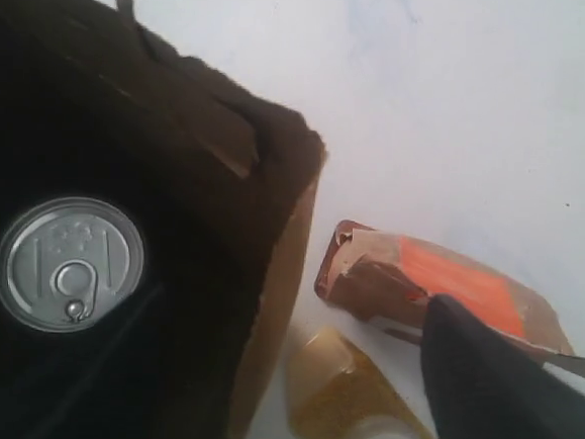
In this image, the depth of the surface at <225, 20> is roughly 402 mm.
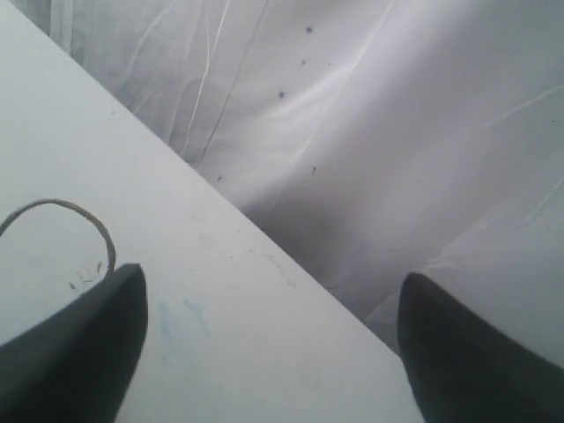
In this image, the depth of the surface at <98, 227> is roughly 561 mm.
